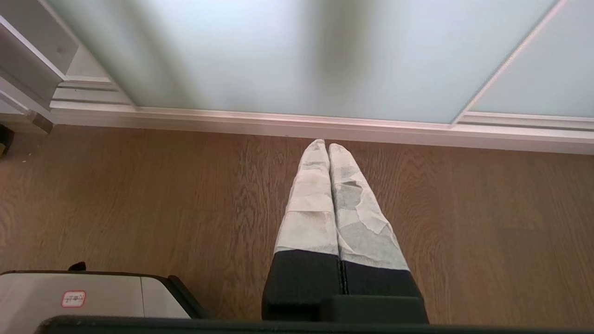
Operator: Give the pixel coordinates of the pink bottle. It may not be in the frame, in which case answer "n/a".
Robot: n/a
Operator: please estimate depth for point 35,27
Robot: 72.4 cm
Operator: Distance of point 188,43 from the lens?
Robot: 57.0 cm
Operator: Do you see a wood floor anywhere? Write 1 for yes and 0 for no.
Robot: 1
